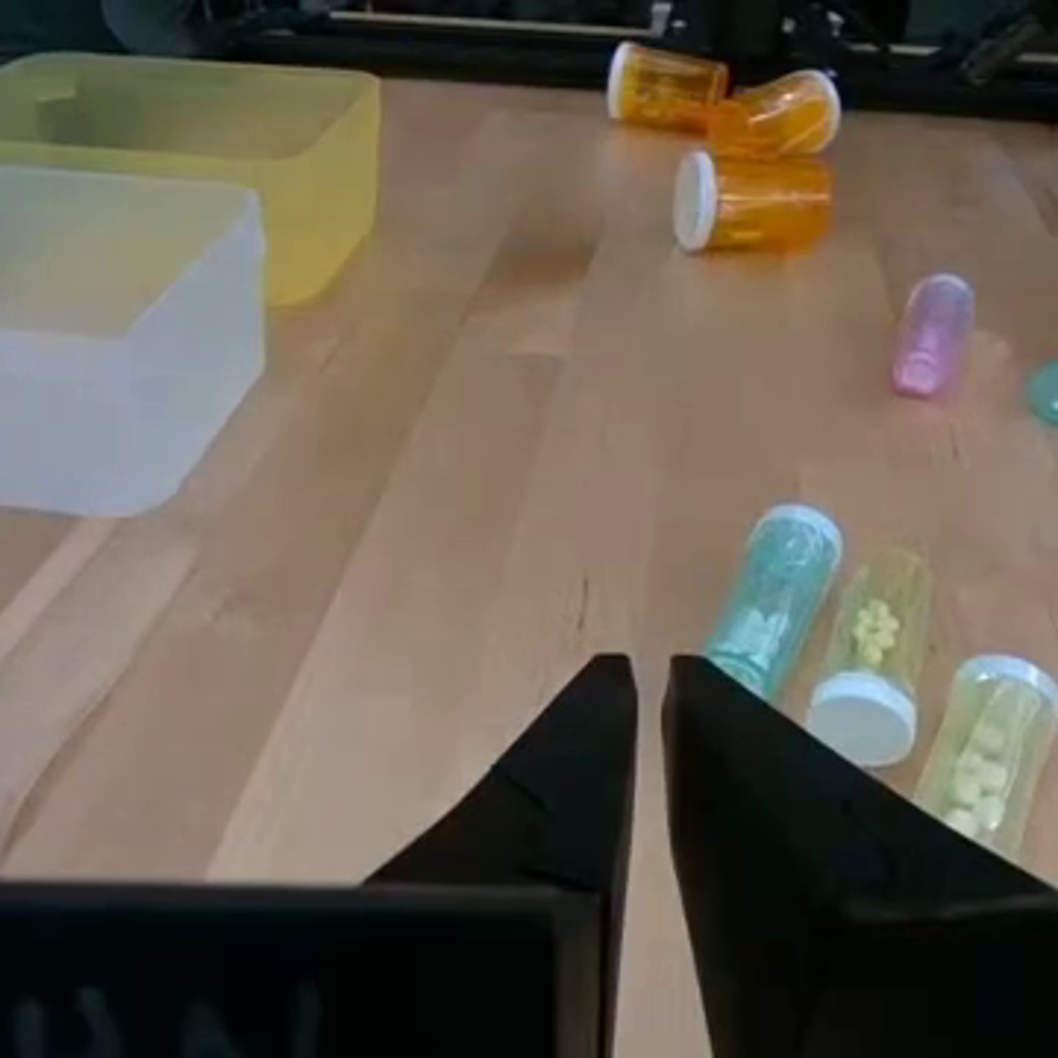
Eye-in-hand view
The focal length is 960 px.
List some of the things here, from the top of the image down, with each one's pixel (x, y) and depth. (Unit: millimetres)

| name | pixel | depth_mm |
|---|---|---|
| clear bottle with pills | [718, 204] | 464 |
| pink bottle | [936, 330] | 390 |
| clear bottle with pills | [792, 556] | 281 |
| clear bottle with pills | [862, 709] | 239 |

